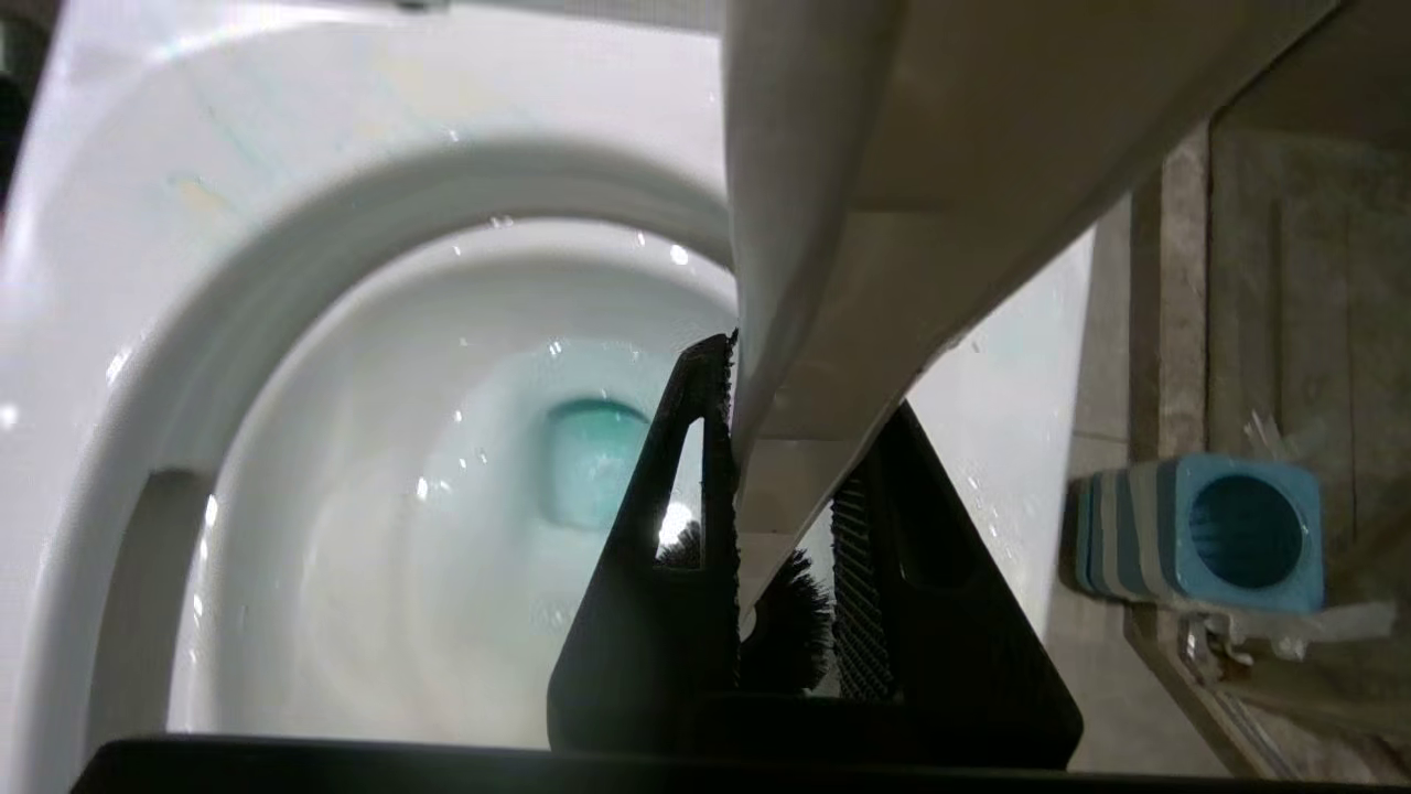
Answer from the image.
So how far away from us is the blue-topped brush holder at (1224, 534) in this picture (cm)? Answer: 48.8
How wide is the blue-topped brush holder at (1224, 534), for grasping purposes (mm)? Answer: 99
